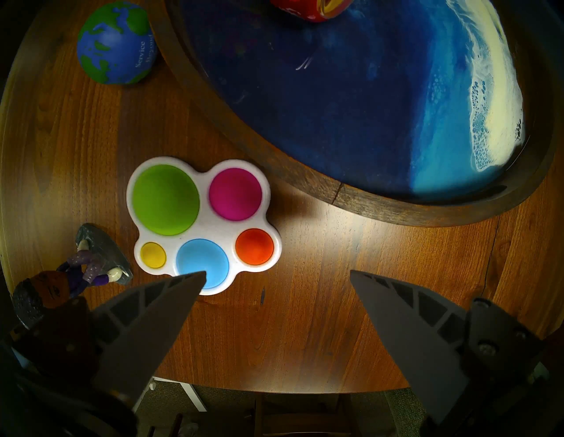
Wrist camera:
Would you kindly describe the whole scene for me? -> A wooden table is seen from above, with dark gripper fingers reaching in from the lower corners. On it are a white toy with five coloured domes, a ball patterned like a globe, a small figurine, and a large wood-rimmed tray with a blue and white surface. A red and yellow object is partly visible in the tray at the top edge.
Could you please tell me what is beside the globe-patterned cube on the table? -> The globe-patterned object is actually a ball rather than a cube, and it sits beside the large wood-rimmed tray.
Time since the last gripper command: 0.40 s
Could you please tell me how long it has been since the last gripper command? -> It has been 0.40 s since the last gripper command.
Which is the far one, the popper located at column 201, row 223 or the spot at pixel column 362, row 410? -> The spot at pixel column 362, row 410.
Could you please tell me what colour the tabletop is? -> Brown, like wood
Where along the depth axis is the spot at pixel column 470, row 93, counting from the camera? (in millimetres) -> 150 mm.
